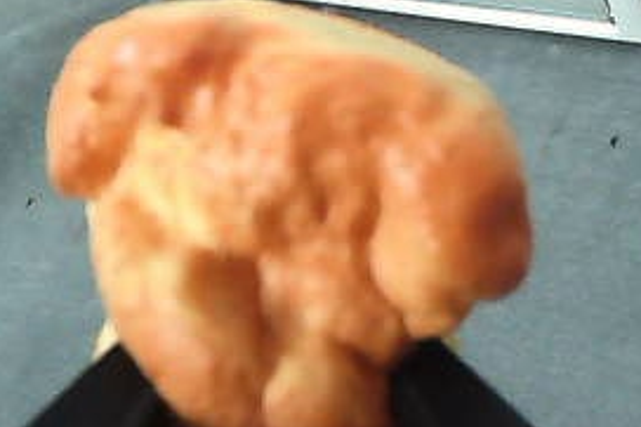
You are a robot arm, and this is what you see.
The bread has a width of 41 mm.
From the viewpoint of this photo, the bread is 89 mm away.
